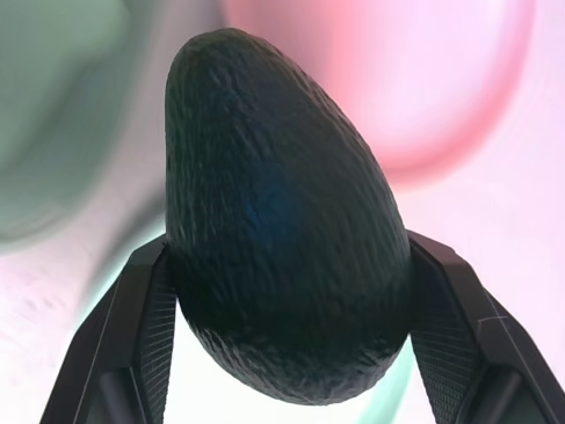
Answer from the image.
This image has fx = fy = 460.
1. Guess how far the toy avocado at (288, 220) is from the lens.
It's 92 mm away.
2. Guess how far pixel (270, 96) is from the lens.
It's 102 mm away.
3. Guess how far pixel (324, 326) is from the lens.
It's 93 mm away.
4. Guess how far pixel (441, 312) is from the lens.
It's 99 mm away.
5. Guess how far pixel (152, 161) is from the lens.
It's 207 mm away.
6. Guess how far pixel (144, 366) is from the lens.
It's 82 mm away.
